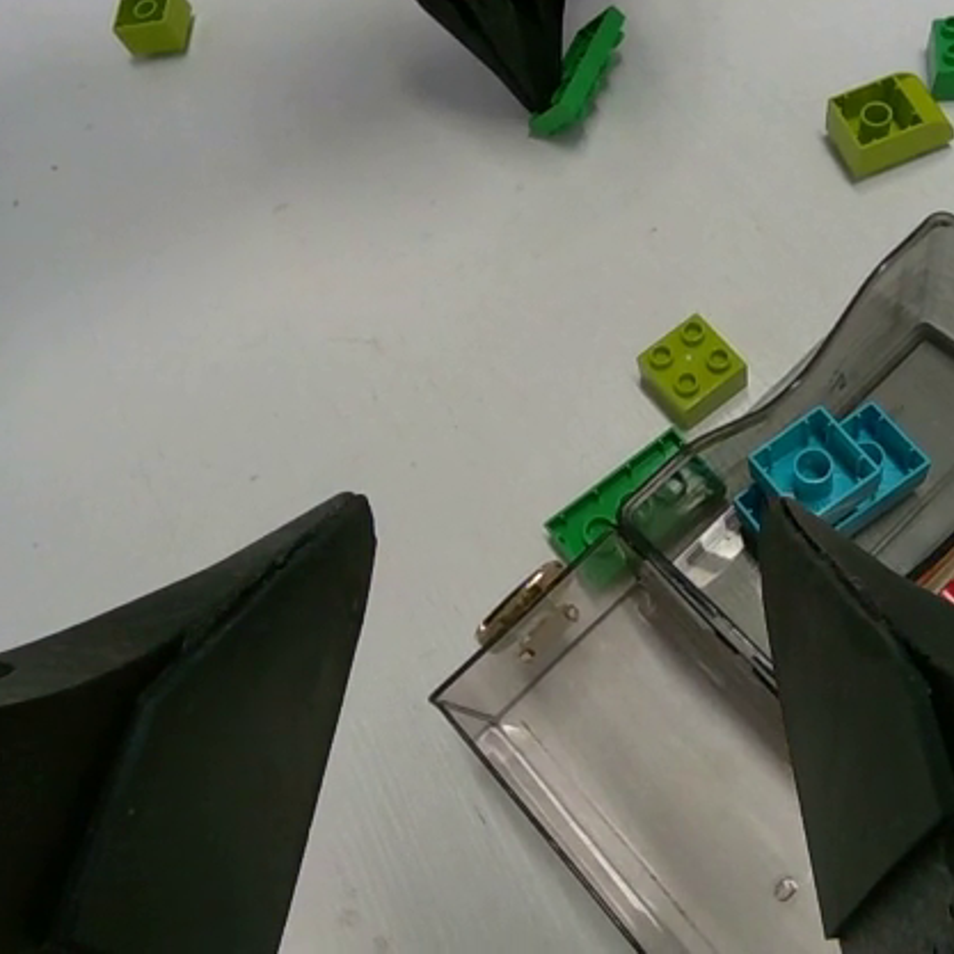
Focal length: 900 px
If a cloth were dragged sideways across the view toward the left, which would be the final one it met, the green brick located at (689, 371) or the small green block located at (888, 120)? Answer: the green brick
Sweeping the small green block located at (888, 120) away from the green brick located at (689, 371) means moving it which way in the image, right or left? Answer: right
